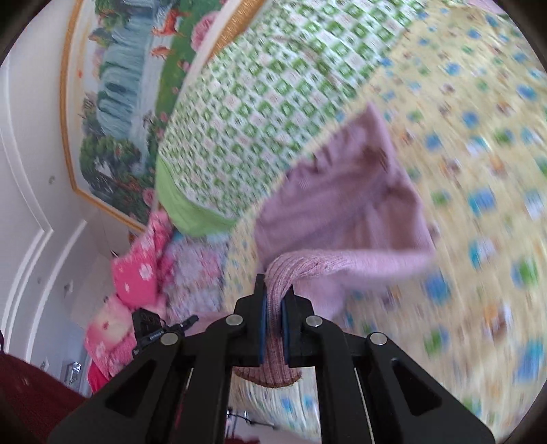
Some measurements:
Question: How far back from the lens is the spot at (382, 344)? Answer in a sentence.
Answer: The range from the camera to the spot at (382, 344) is 6.1 cm.

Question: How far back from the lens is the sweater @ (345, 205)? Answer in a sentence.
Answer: The range from the camera to the sweater @ (345, 205) is 36.3 cm.

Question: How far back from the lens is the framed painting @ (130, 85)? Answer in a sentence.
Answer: The range from the camera to the framed painting @ (130, 85) is 67.3 cm.

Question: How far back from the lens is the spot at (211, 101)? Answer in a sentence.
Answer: The range from the camera to the spot at (211, 101) is 54.3 cm.

